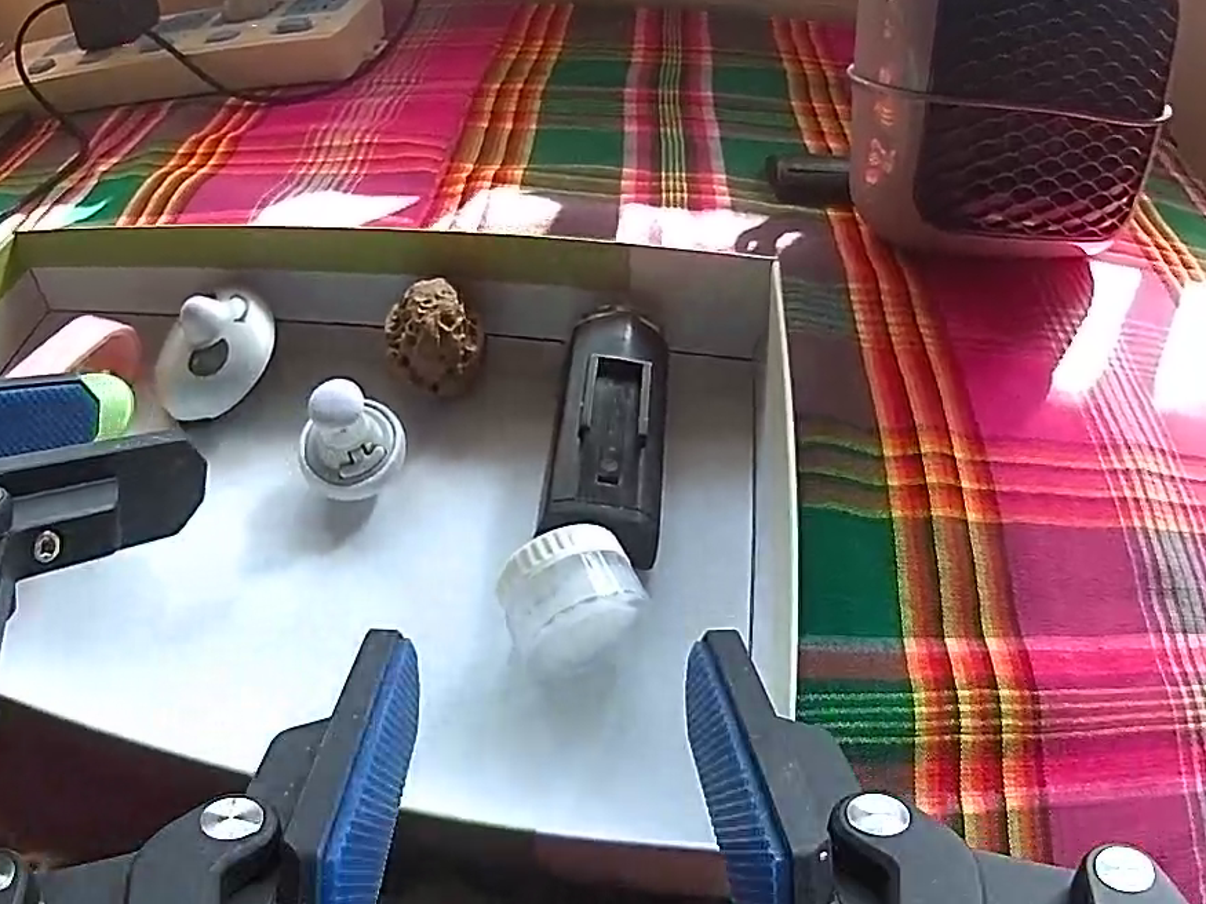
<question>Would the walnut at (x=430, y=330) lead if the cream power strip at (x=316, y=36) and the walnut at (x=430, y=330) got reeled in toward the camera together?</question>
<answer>yes</answer>
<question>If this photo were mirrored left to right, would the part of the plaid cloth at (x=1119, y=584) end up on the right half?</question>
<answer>no</answer>
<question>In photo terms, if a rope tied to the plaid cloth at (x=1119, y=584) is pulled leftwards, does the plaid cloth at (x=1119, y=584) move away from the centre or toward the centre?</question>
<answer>toward the centre</answer>
